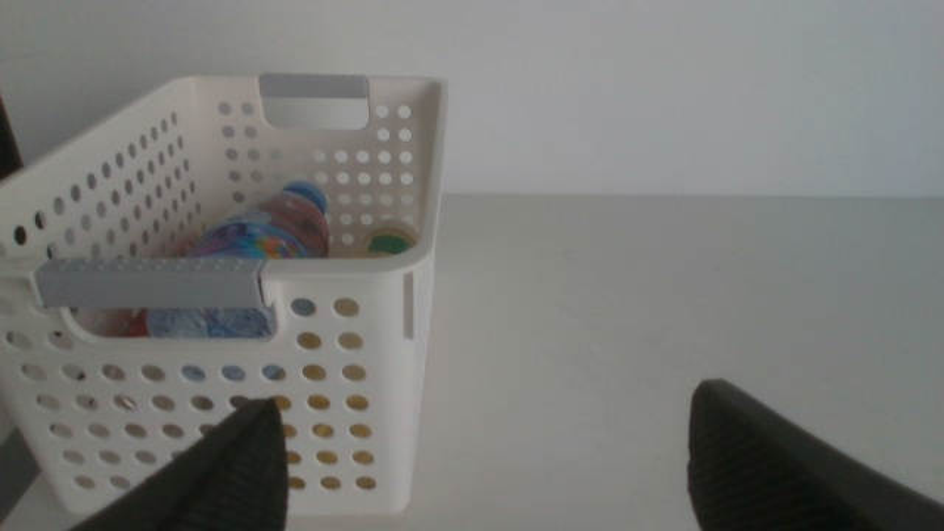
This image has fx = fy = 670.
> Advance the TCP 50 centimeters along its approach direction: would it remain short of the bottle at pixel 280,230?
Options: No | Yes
No
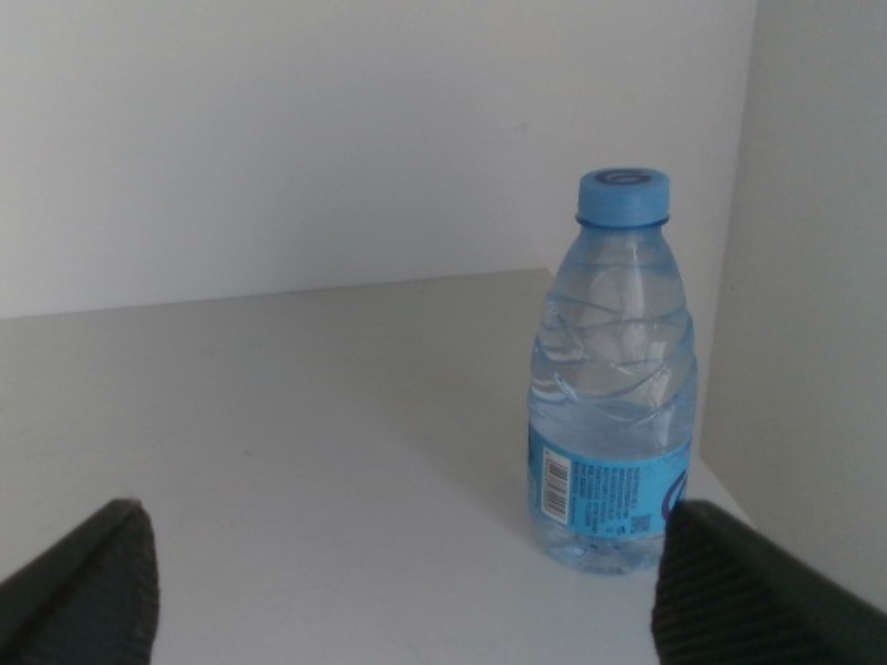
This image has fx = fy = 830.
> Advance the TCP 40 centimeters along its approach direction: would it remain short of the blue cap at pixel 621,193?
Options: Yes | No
No
